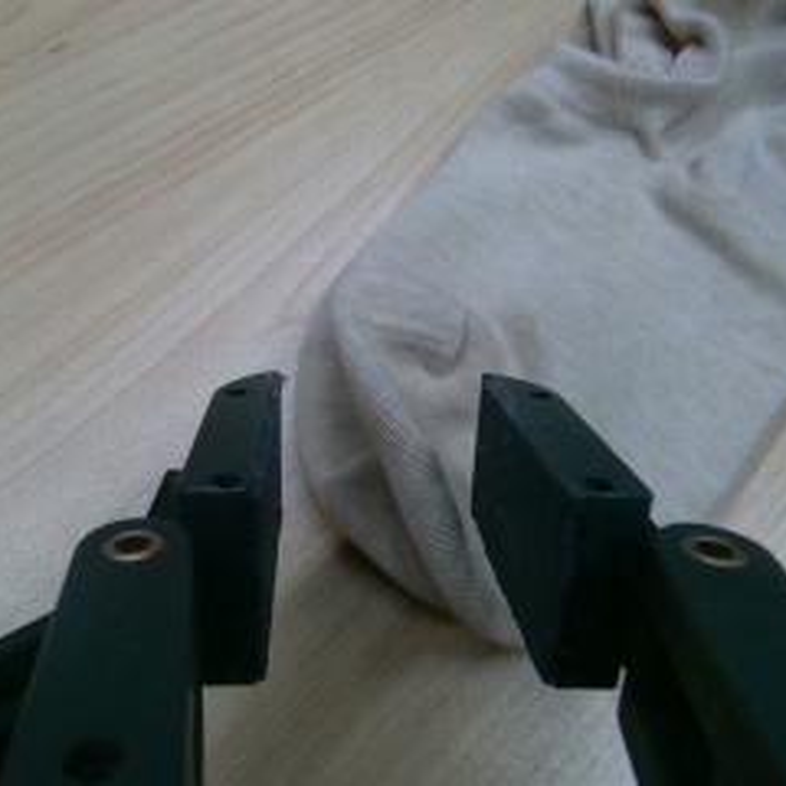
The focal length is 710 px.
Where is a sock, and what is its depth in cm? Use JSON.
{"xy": [620, 257], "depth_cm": 15.0}
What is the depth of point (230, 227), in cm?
16.2
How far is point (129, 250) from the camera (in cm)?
15.8
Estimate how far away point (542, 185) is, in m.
0.16
